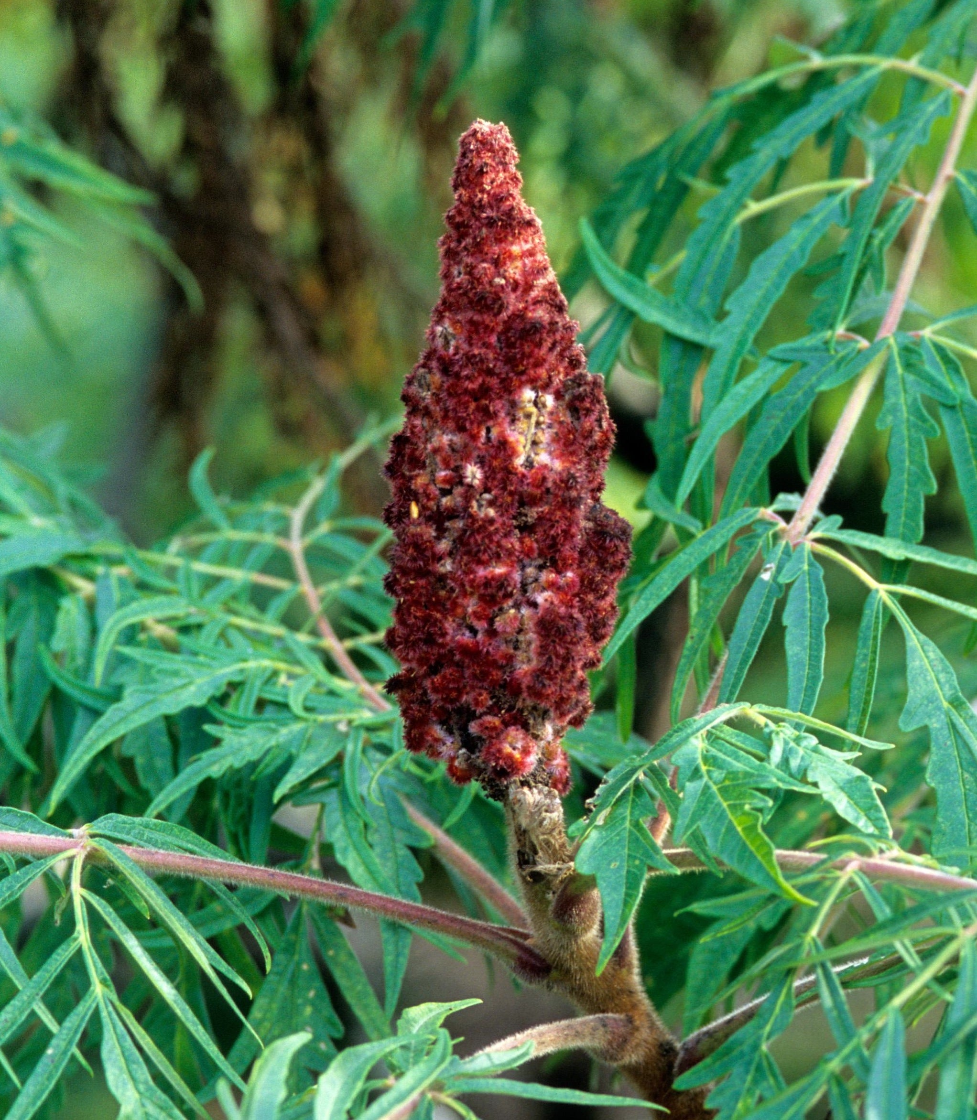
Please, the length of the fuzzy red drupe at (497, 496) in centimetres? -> 15.5
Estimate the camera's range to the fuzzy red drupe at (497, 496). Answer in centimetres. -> 44.7
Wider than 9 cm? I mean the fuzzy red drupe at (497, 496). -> no
